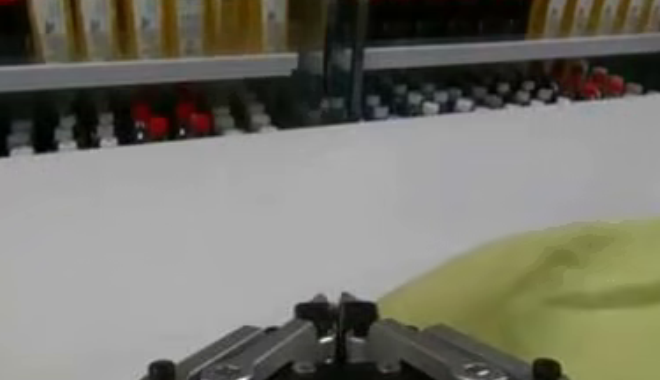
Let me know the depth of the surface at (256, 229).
37 cm
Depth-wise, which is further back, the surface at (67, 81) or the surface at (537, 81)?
The surface at (537, 81)
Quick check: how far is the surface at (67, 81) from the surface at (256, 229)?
66 cm
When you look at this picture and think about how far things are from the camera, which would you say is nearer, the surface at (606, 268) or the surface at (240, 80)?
The surface at (606, 268)
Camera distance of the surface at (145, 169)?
43 cm
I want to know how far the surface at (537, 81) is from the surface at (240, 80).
74 cm
